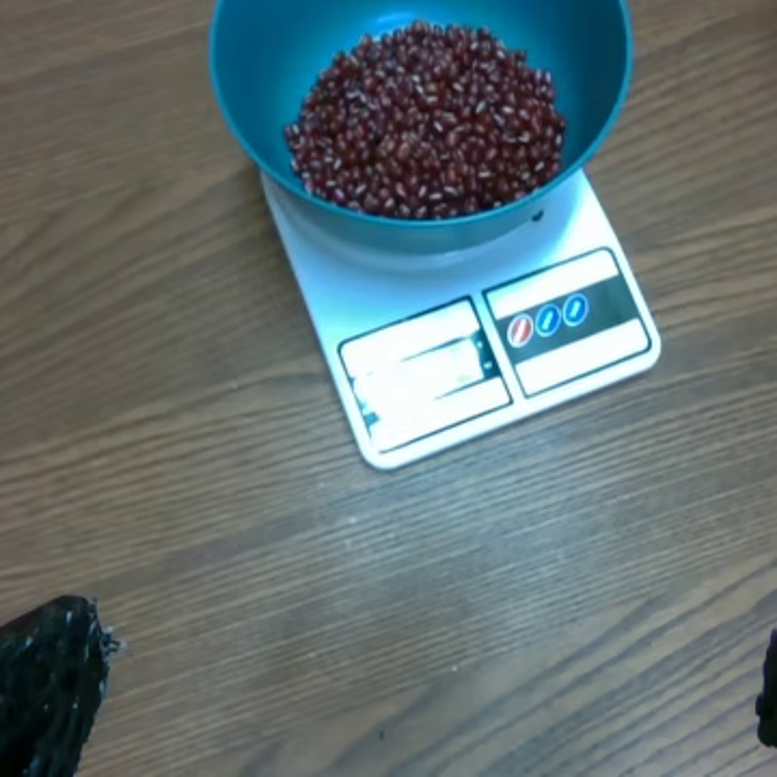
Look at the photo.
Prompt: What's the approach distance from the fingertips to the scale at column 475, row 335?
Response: 23.7 cm

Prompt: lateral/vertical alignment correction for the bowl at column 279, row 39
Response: left: 7.5 cm, up: 7.5 cm

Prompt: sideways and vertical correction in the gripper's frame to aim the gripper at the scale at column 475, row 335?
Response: right: 1.3 cm, down: 5.0 cm

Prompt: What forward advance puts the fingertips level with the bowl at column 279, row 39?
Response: 27.8 cm

